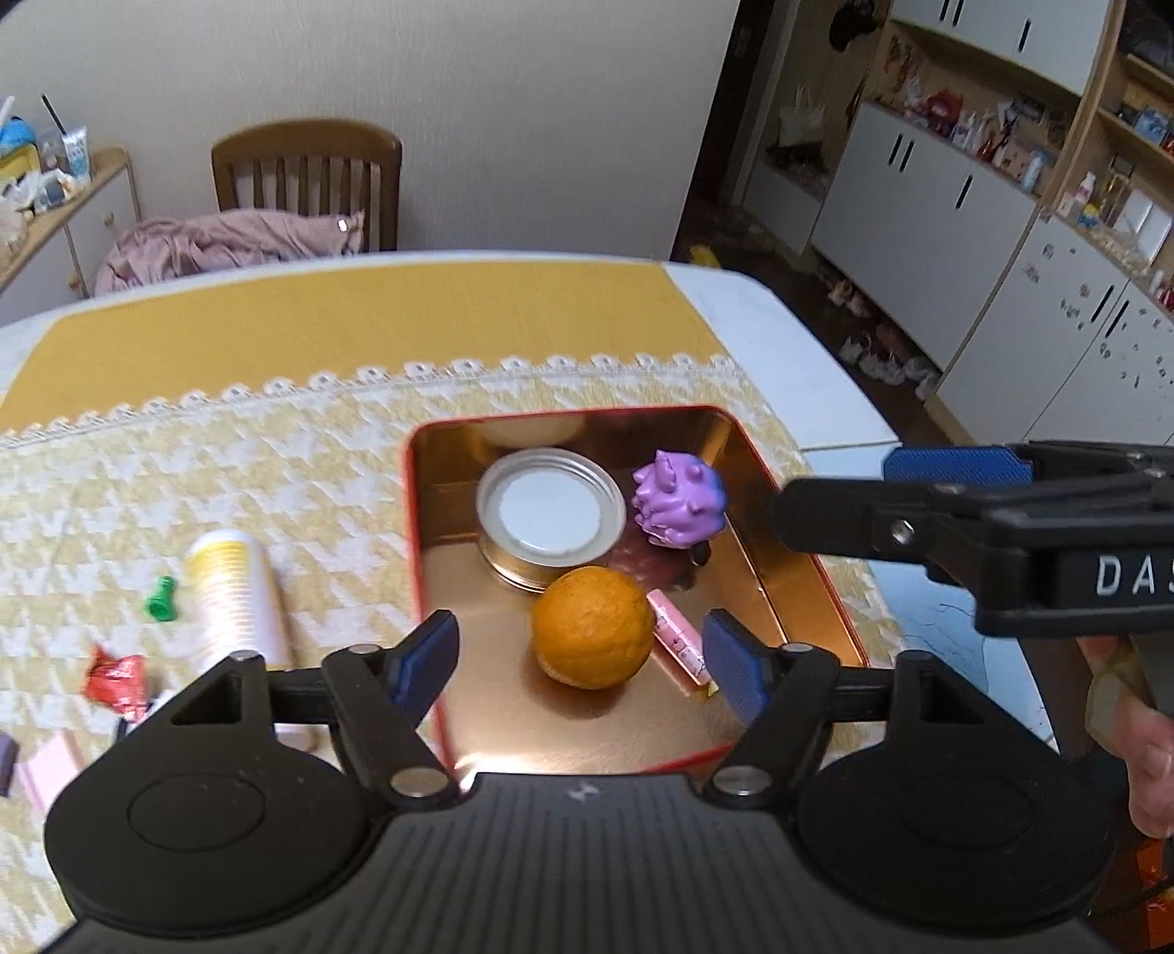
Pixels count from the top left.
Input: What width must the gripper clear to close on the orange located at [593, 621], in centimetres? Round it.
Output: Around 5 cm, I'd say.
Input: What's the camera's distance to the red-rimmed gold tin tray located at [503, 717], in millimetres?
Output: Roughly 239 mm from the viewpoint.
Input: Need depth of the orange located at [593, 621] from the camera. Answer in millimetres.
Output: I'd estimate 218 mm.
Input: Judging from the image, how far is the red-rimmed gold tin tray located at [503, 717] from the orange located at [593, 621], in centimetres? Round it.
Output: Estimated: 7 cm.
